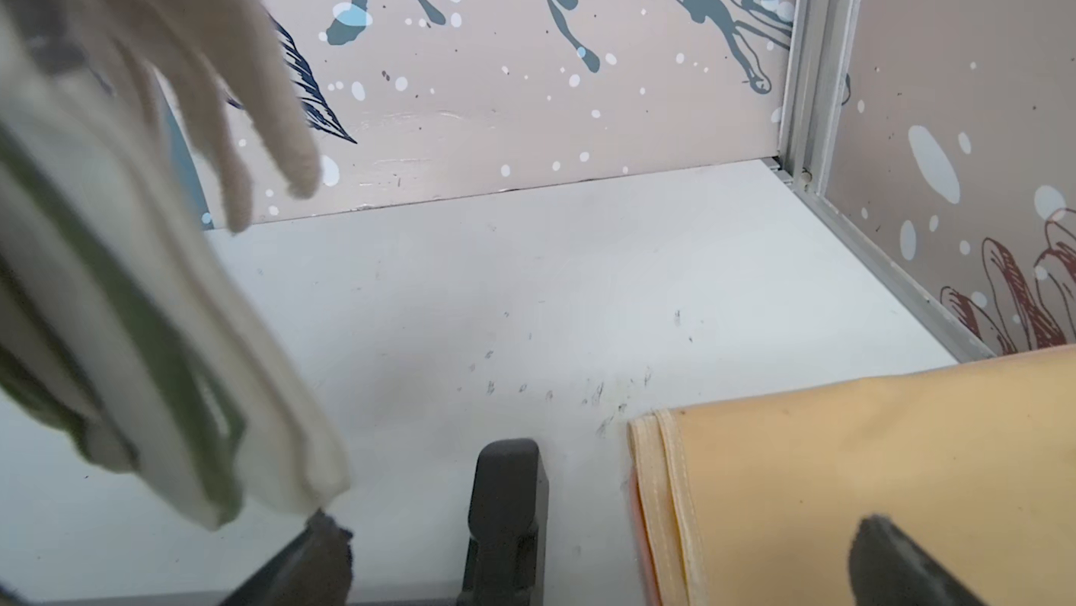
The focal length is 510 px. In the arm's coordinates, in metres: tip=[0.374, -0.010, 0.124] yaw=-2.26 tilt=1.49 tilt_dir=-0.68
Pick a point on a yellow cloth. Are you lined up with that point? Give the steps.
Yellow cloth: pixel (971, 488)
Going straight down, the gripper lands: below the picture
Gap right in the picture ≈ 0.146 m
Gap up in the picture ≈ 0.075 m
Picture right, in the arm's axes = (cos(yaw), sin(yaw)) = (cos(-2.26), sin(-2.26)) = (-0.636, -0.772)
Picture up, in the arm's axes = (-sin(yaw), cos(yaw)) = (0.772, -0.636)
Move = gap right * picture right + gap up * picture up = 0.146 * (-0.636, -0.772) + 0.075 * (0.772, -0.636) = (-0.035, -0.160) m
New position = tip + move = (0.374, -0.010) + (-0.035, -0.160) = (0.339, -0.170) m
Length of the move = sqrt((-0.035)^2 + (-0.160)^2) = 0.164 m
Lined up (within 0.02 m)? 0.164 >= 0.02, so no
